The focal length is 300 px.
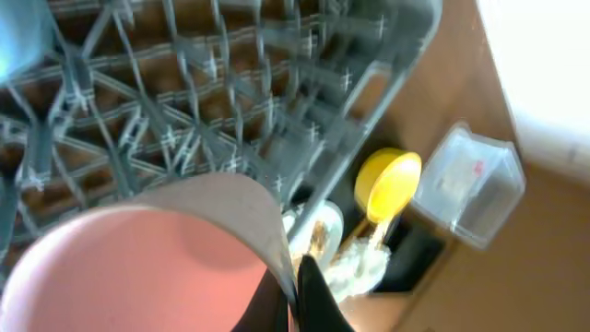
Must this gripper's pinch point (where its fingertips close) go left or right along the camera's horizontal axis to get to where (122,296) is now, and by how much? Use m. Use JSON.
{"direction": "left", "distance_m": 0.066}

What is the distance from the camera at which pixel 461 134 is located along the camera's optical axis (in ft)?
2.03

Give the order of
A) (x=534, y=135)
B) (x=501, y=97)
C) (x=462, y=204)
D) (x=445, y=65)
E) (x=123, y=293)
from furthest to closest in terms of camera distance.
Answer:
(x=534, y=135), (x=501, y=97), (x=462, y=204), (x=445, y=65), (x=123, y=293)

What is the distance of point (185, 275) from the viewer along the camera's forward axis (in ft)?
0.45

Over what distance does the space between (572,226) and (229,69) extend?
1.04 m

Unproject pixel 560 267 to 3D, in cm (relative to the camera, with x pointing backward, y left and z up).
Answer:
(-81.7, -73.2, -27.9)

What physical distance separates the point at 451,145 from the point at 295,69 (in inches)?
17.47

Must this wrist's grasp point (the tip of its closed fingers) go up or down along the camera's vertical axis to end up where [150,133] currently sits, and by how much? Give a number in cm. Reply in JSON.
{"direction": "up", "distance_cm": 6.3}

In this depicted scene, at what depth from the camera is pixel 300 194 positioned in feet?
1.07

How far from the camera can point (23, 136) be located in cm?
21.0

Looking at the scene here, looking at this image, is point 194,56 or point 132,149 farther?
point 132,149

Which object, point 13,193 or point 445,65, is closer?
point 13,193

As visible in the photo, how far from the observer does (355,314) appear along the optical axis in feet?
2.50

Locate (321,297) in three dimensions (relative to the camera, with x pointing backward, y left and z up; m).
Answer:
(-0.067, -0.006, -0.029)

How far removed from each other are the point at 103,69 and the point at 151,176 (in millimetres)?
100

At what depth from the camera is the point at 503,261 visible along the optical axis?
2.955 ft

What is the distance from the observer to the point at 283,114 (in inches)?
13.17

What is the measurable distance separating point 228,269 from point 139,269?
4.1 centimetres

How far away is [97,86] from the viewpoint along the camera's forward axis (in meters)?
0.23

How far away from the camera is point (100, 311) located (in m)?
0.11

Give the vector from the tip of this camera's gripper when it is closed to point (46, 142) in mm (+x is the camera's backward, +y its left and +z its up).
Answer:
(-104, 166, 50)

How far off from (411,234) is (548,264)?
47.1 cm

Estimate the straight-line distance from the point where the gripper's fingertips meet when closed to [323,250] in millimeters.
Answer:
427

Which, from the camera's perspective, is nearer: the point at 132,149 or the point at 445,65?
the point at 132,149

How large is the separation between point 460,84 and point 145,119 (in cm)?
54.1

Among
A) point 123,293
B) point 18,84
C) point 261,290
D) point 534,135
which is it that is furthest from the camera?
point 534,135

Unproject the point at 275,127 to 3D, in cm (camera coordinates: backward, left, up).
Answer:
(-33.6, 2.3, 4.4)
